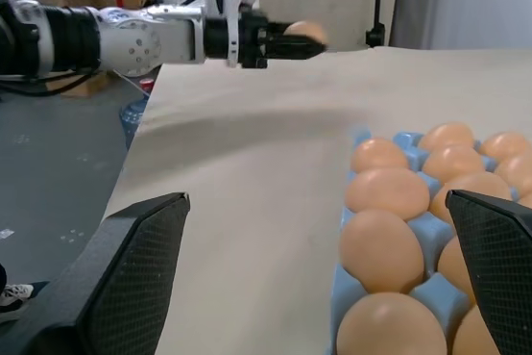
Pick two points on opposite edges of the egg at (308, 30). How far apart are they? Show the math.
Actual size: about 4.1 cm
Edge pixels: (290, 25), (326, 35)
Size in the image = sqrt((326 - 290)^2 + (35 - 25)^2) = 37 px
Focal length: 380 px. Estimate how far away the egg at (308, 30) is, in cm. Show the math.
Depth = focal length * actual size / size in the image = 380 * 4.1 / 37 = 42.1 cm
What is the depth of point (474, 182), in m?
0.224
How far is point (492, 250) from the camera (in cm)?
8.2
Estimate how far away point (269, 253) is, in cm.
24.0
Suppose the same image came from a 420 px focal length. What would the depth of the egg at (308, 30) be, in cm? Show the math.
Depth = focal length * actual size / size in the image = 420 * 4.1 / 37 = 46.5 cm
